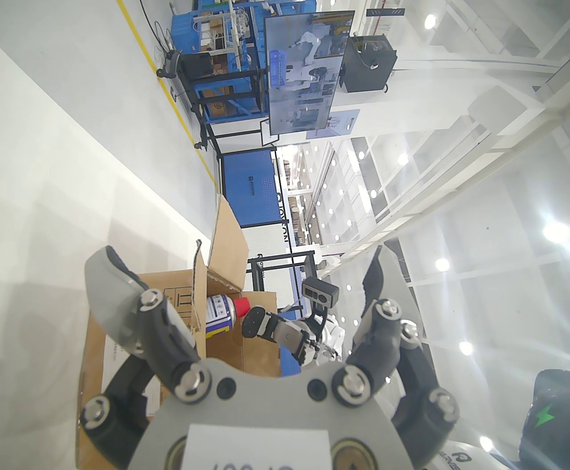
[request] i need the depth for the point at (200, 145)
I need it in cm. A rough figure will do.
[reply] 283 centimeters.
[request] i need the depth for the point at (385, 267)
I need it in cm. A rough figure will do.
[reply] 10 centimeters.
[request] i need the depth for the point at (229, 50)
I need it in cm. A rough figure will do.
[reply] 226 centimeters.
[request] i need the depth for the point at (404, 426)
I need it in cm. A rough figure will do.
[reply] 6 centimeters.
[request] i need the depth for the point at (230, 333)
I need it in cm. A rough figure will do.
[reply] 54 centimeters.
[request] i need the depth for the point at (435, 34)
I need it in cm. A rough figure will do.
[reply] 302 centimeters.
